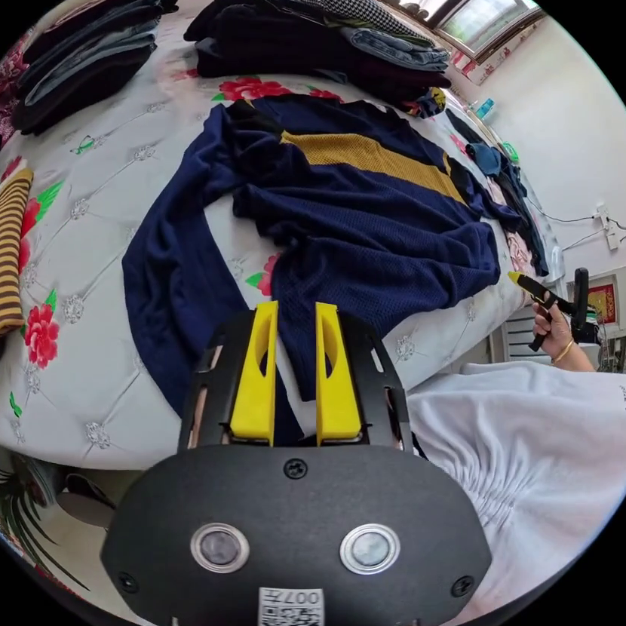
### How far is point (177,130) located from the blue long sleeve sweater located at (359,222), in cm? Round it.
33

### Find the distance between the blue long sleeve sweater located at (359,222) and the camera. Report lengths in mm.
283

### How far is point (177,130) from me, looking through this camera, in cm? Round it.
22

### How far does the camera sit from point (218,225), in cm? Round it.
22

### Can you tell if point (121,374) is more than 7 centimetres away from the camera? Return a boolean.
true

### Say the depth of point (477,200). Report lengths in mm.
441

